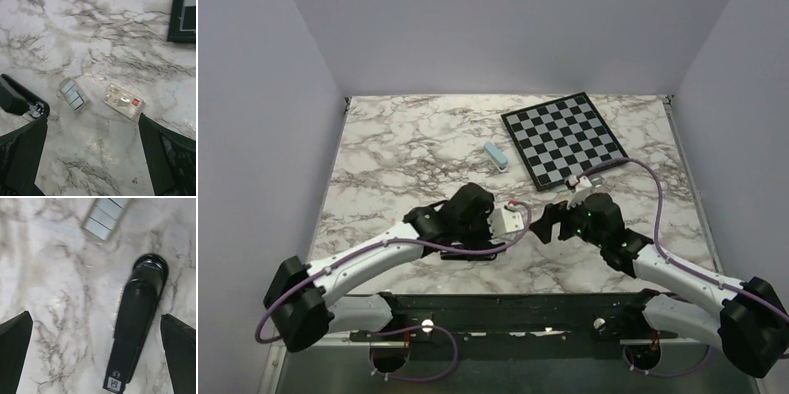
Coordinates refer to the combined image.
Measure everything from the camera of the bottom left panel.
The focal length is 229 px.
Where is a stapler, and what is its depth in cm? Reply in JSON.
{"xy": [135, 323], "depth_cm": 18.4}
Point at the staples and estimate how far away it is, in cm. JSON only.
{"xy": [104, 211], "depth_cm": 22.1}
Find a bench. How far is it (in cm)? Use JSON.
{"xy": [4, 264], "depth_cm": 28.2}
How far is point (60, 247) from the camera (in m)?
0.255
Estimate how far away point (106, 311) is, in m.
0.259
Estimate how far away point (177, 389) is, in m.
0.117
